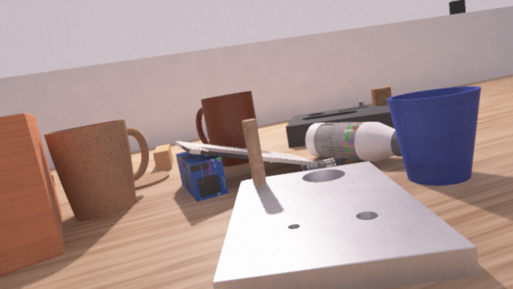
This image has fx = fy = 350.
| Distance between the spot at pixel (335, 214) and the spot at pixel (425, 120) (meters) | 0.119 m |
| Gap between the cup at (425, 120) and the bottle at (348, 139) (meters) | 0.015 m |
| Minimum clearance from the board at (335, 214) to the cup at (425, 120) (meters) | 0.025 m |
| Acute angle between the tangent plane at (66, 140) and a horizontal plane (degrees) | 88° |
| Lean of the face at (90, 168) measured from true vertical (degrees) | 5° |
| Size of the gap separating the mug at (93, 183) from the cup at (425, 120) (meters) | 0.275 m |
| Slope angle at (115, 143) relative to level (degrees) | 87° |
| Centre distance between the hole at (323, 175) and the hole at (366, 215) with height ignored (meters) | 0.106 m |
